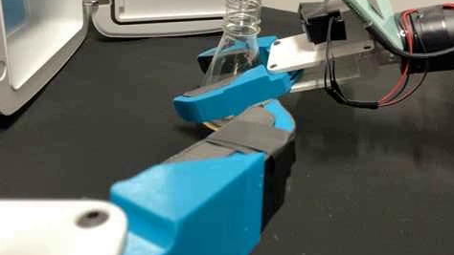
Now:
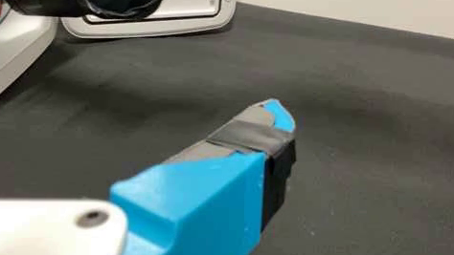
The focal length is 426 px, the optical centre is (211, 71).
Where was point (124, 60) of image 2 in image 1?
[150, 58]
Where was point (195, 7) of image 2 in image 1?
[215, 9]
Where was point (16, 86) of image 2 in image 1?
[55, 80]
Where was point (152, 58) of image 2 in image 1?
[176, 57]
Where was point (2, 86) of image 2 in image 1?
[44, 80]
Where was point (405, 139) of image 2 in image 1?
[411, 135]
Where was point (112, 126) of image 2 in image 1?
[143, 117]
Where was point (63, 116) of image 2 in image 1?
[99, 108]
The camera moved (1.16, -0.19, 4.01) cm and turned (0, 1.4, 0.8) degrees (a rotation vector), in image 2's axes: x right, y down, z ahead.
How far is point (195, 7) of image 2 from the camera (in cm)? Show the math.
Match in image 1: (215, 9)
Lens distortion: small
With the camera's turn undone = (215, 9) rotated by (0, -1.4, -0.8) degrees = (204, 9)
Parallax in x = 204 - 195 = 9 px, too small to triangulate
Estimated depth ≈ 64.0 cm
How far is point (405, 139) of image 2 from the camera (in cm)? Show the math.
Match in image 1: (411, 135)
Lens distortion: small
With the camera's turn undone = (411, 135) rotated by (0, -1.4, -0.8) degrees = (399, 132)
Parallax in y = 132 - 139 = -7 px, too small to triangulate
Estimated depth ≈ 42.6 cm
